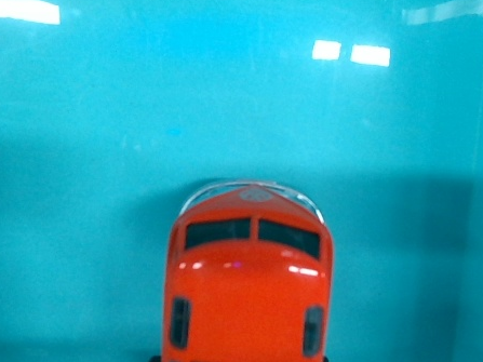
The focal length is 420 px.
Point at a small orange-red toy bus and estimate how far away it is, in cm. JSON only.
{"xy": [245, 320], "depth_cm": 10.2}
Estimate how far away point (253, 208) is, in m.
0.113
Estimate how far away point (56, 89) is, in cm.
13.5
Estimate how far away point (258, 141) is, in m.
0.151
